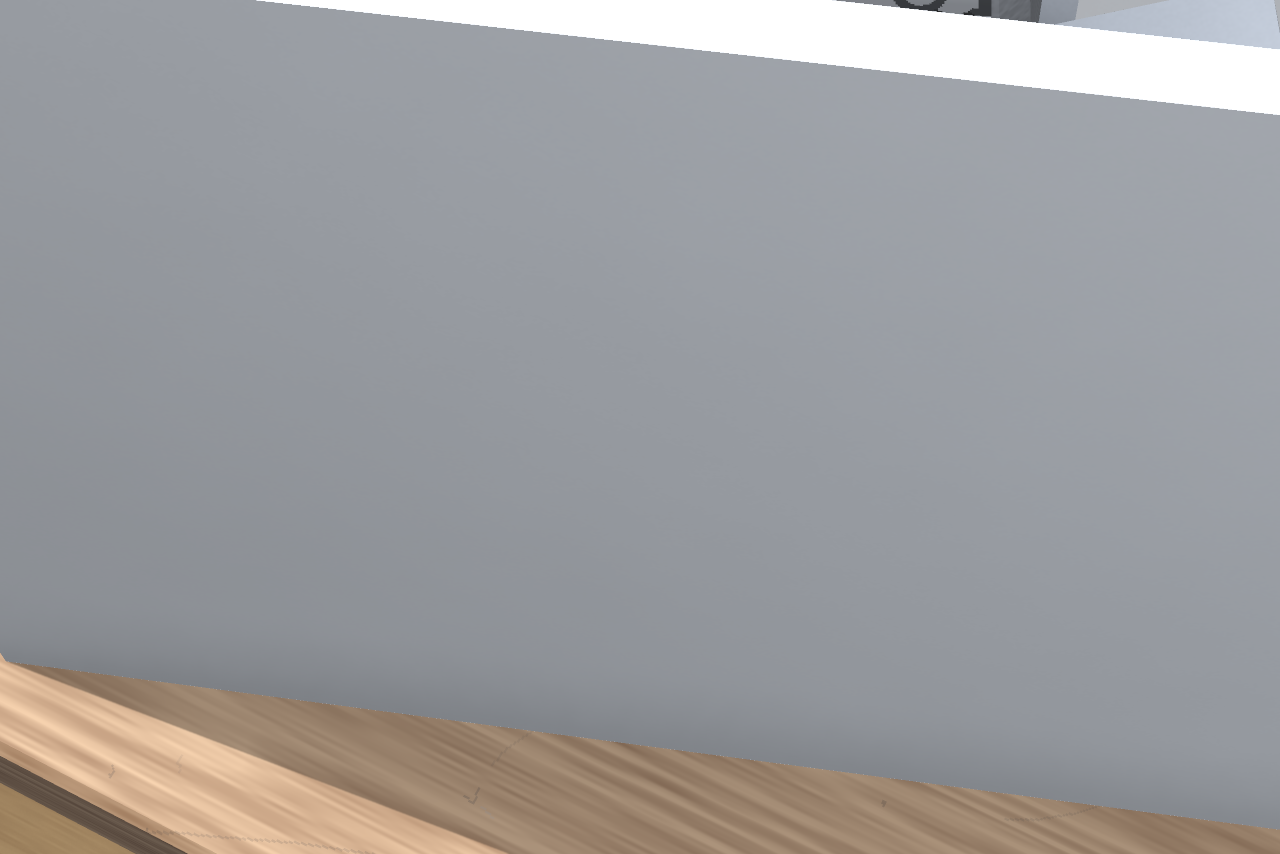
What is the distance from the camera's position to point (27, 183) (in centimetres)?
30.3

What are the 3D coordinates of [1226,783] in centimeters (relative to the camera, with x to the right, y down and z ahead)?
(9.9, 6.0, 43.1)

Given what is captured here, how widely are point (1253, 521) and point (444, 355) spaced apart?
0.11m

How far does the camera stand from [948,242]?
28.5 cm

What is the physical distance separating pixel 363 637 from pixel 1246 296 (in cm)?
18.8

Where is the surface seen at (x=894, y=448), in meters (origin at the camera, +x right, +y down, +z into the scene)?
(0.033, 0.003, 0.334)

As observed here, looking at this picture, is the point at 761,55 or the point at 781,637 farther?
the point at 781,637

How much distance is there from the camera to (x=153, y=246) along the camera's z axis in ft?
1.02

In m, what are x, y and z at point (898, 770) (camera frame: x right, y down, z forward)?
(0.046, 0.061, 0.449)

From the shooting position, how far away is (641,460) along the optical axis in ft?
1.14

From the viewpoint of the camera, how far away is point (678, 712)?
1.437ft

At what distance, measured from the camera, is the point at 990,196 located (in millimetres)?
275

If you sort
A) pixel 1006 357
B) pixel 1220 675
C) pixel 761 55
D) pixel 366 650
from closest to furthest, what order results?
1. pixel 761 55
2. pixel 1006 357
3. pixel 1220 675
4. pixel 366 650

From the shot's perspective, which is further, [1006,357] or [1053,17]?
[1053,17]

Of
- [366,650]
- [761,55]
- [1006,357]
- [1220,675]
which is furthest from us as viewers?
[366,650]

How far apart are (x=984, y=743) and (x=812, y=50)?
19.9cm

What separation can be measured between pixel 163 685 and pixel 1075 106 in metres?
0.26

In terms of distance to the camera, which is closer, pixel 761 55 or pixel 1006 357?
pixel 761 55

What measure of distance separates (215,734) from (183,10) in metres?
0.22

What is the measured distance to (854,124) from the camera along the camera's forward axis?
0.27m

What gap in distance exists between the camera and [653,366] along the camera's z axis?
12.69 inches

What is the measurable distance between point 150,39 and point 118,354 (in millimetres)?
80

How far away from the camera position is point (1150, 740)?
0.42m
